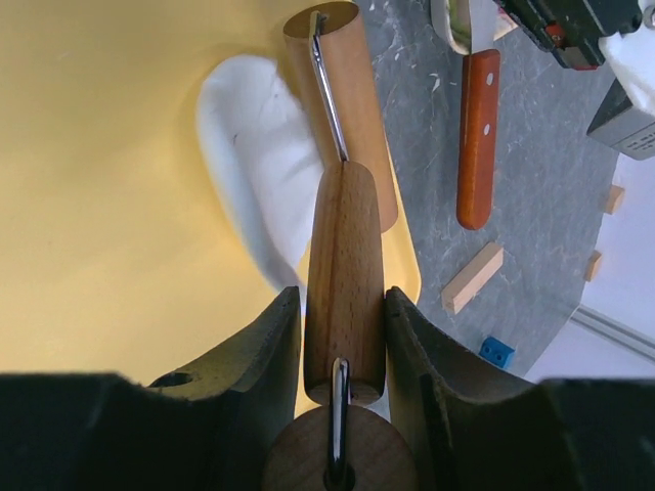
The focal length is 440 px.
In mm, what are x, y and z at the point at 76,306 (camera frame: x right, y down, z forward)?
(-97, 24, 175)

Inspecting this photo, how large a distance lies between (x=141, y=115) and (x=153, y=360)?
0.112 metres

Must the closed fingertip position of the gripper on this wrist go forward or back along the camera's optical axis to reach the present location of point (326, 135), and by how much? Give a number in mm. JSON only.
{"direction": "forward", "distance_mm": 32}

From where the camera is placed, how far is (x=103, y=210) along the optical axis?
167 millimetres

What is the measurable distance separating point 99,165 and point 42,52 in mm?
38

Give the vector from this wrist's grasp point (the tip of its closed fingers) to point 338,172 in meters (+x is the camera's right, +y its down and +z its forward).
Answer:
(0.000, -0.045, 0.019)

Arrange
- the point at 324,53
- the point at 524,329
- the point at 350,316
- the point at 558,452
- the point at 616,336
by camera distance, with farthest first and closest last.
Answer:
the point at 616,336 > the point at 524,329 > the point at 324,53 > the point at 350,316 > the point at 558,452

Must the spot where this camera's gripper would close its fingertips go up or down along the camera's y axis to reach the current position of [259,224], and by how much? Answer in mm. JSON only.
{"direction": "up", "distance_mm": 27}

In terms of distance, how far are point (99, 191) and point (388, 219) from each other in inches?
4.75

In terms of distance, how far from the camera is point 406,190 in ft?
0.945

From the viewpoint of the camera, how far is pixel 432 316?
391 millimetres

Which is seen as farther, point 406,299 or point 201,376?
point 406,299

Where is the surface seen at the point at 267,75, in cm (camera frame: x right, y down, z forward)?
(-2.5, -7.1, 18.4)

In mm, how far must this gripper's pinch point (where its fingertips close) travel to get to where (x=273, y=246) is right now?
70

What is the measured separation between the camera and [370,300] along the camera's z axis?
13.1 centimetres

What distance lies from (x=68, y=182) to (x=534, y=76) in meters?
0.330

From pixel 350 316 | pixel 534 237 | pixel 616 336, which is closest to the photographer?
pixel 350 316

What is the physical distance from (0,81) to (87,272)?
71 millimetres

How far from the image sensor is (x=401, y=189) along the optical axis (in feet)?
0.932

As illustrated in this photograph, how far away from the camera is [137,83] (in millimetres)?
157

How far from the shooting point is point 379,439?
8.7 centimetres

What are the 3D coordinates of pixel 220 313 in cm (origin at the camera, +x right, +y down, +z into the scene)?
(-5.3, 3.4, 22.4)

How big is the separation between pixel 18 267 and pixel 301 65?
12.3cm

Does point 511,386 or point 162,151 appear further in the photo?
point 162,151

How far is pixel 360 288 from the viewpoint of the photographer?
0.132 m

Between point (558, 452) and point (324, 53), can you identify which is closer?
point (558, 452)

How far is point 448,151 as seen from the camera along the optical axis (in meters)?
0.302
